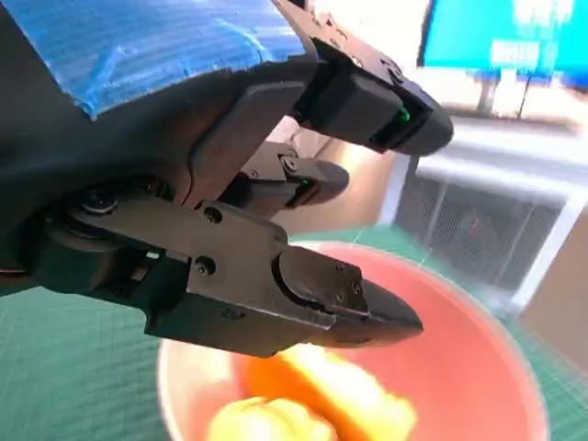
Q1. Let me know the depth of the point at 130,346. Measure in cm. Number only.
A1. 29.2

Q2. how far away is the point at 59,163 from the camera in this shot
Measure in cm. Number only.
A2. 5.2

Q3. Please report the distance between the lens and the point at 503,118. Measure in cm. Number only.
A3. 91.9

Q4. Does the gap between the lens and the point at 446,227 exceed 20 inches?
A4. Yes

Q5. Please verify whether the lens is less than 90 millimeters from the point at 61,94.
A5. Yes

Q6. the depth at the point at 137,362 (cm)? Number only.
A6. 27.9

